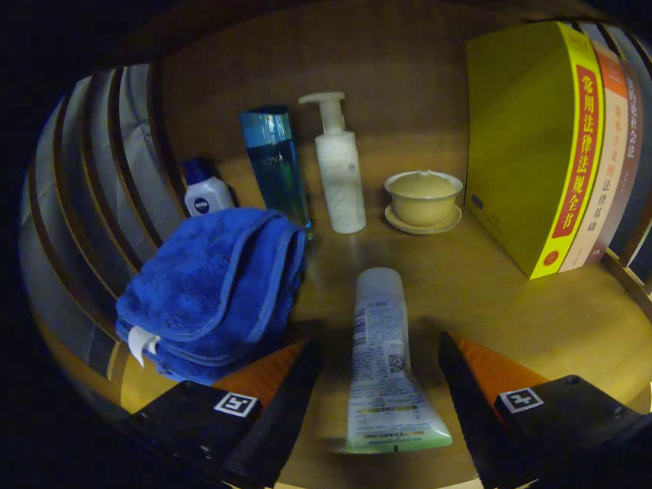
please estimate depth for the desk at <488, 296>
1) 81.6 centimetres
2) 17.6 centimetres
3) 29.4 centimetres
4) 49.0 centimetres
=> 2)
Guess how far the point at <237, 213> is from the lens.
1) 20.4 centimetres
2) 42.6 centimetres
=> 1)
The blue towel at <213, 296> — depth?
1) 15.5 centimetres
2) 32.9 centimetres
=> 1)
